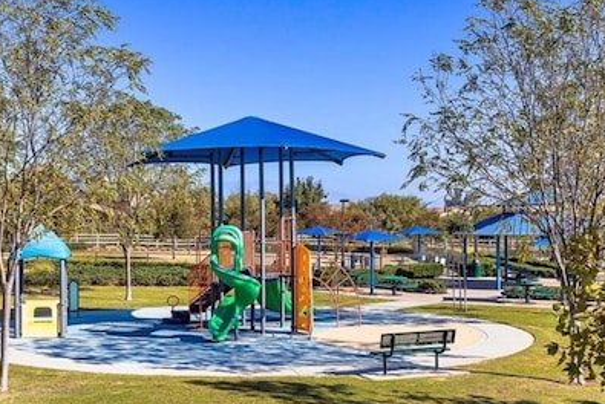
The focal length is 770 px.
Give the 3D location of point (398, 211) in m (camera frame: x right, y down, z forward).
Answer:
(9.60, 1.02, 77.82)

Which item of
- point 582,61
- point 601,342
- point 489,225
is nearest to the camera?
point 601,342

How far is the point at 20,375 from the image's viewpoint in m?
13.4

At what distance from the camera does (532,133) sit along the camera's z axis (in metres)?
13.9

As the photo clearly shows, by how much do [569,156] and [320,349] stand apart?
683 centimetres

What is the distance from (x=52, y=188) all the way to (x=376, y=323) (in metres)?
12.4

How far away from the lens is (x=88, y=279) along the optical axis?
110 ft

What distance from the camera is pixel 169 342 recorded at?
1795 centimetres

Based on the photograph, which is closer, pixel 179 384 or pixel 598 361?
pixel 598 361

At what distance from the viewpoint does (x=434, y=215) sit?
77329mm

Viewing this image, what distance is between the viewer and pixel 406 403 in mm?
11798

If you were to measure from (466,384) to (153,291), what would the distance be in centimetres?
2065

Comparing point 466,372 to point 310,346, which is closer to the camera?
point 466,372

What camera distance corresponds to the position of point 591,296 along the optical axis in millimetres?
4529

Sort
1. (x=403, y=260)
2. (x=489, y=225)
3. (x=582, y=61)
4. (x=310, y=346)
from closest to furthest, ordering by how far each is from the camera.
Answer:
(x=582, y=61) < (x=310, y=346) < (x=489, y=225) < (x=403, y=260)

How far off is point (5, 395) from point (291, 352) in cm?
655

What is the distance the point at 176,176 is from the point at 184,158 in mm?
7941

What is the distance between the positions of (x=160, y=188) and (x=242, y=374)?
16225mm

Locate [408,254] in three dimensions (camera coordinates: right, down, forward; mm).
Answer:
(7725, 3906, 57094)

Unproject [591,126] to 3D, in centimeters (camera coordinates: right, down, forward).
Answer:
(483, -127, 1331)

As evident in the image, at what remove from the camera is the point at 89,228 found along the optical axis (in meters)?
12.3

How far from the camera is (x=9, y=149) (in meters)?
11.5

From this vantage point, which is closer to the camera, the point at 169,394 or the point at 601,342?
the point at 601,342
